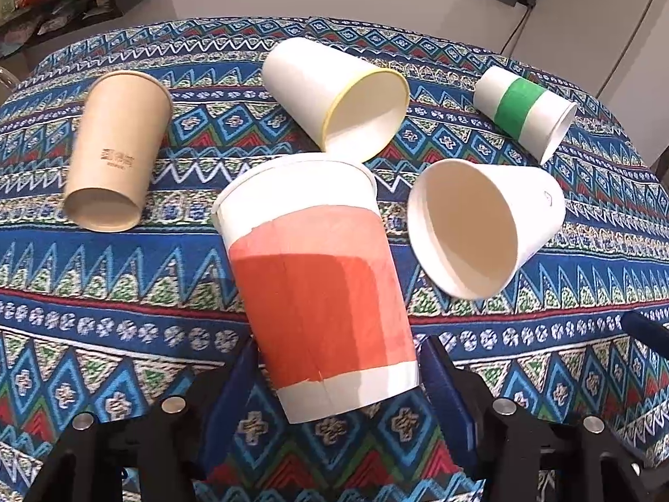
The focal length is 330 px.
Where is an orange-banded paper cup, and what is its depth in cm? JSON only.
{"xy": [298, 222], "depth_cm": 10.7}
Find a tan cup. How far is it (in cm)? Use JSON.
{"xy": [128, 107], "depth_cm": 15.2}
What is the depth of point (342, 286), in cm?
10.4
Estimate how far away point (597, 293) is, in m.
0.204
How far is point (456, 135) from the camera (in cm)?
26.5
